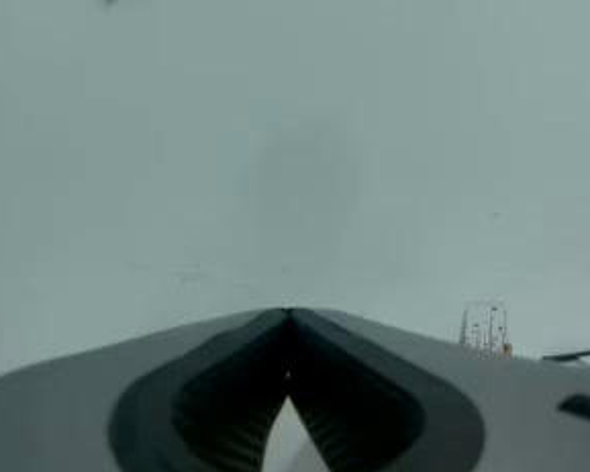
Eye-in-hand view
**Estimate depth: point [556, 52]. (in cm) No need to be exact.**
about 51 cm

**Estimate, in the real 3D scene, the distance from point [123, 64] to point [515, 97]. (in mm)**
about 919 mm

